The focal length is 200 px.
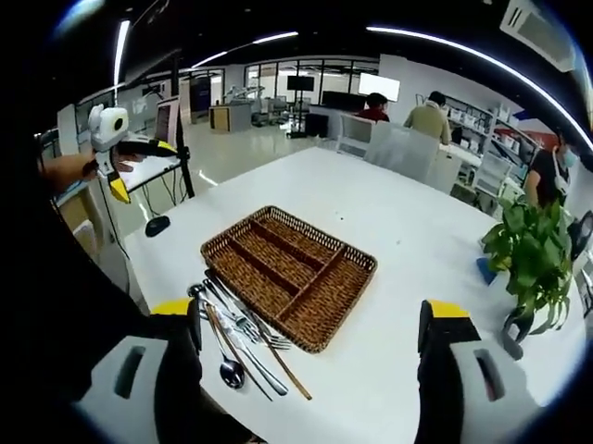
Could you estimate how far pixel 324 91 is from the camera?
4796 millimetres

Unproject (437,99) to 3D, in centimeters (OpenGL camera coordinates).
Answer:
(153.7, 137.5, -162.0)

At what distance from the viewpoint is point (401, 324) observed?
34.5 centimetres

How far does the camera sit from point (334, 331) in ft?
0.996

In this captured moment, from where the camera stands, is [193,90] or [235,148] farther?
[193,90]

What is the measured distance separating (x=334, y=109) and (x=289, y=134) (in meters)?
1.285

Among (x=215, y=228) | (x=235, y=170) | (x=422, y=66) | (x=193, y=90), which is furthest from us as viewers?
(x=193, y=90)

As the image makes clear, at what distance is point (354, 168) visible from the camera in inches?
39.42

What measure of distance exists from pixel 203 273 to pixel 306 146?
155.42 inches

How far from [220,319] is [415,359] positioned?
16.21 inches

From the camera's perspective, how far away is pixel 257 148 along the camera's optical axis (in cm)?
375.7

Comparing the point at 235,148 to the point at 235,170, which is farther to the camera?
the point at 235,148

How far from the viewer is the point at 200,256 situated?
45.5 centimetres

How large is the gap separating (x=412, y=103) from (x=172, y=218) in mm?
5848

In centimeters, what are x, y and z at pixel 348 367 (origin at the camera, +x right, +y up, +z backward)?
(7.6, -28.1, -27.3)

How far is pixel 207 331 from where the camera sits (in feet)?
0.995

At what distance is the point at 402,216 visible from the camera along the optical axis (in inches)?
26.57
